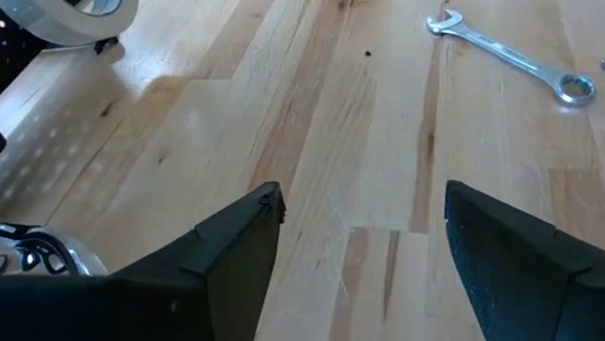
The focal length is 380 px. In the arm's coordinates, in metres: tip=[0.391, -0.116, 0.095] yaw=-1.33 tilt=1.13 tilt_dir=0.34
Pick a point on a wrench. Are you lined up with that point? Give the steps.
Wrench: pixel (572, 87)
Spot straight below the gripper: (398, 315)
Offset right in the picture: about 0.129 m
Offset up in the picture: about 0.126 m
Picture right, in the arm's axes = (cos(yaw), sin(yaw)) = (cos(-1.33), sin(-1.33)) = (0.238, -0.971)
Picture up, in the arm's axes = (-sin(yaw), cos(yaw)) = (0.971, 0.238)
Move = offset right * picture right + offset up * picture up = 0.129 * (0.238, -0.971) + 0.126 * (0.971, 0.238) = (0.153, -0.095) m
Goal = tip + move = (0.391, -0.116) + (0.153, -0.095) = (0.544, -0.211) m
Length of the move = sqrt(0.153^2 + (-0.095)^2) = 0.180 m
Lined up (within 0.02 m)? 0.180 >= 0.02, so no
